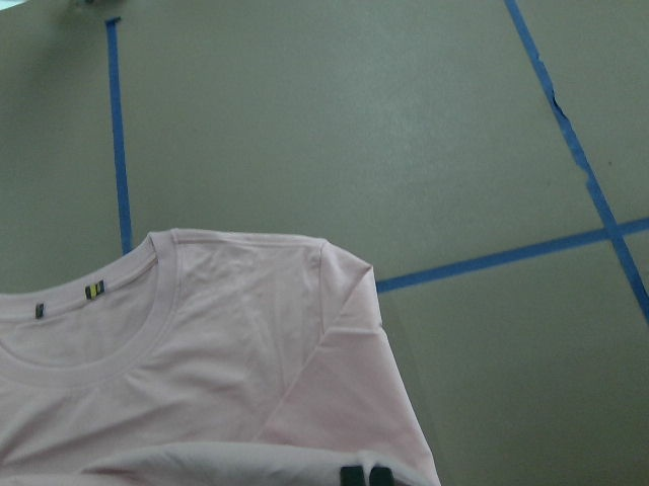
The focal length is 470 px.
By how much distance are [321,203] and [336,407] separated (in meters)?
0.167

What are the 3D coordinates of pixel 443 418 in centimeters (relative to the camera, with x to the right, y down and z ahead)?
(8.5, 12.8, 33.8)

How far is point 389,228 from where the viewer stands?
390mm

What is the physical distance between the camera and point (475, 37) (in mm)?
447

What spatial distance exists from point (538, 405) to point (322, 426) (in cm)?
15.5

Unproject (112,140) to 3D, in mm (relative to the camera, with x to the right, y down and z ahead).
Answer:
(-203, -96, 446)

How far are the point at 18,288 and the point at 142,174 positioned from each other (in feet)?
0.467

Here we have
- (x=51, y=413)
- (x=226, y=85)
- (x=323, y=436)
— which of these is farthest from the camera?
(x=226, y=85)

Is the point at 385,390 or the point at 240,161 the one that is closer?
the point at 385,390

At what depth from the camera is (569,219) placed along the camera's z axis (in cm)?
37.9

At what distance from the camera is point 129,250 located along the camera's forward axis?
40.5 cm

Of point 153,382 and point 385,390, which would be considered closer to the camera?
point 385,390

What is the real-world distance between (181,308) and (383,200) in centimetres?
19.0

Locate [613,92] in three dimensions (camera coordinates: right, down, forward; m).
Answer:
(0.255, -0.132, 0.414)

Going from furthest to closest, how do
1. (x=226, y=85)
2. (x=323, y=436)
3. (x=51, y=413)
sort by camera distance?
(x=226, y=85) > (x=51, y=413) > (x=323, y=436)

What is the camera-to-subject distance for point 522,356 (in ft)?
1.138

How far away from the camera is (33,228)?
0.420 m

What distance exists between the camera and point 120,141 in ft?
1.458

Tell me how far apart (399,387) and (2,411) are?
309 mm

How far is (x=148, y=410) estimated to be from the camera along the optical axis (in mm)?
356

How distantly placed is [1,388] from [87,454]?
0.307 feet

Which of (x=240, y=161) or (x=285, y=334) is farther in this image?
(x=240, y=161)

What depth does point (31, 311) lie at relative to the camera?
39.2 centimetres
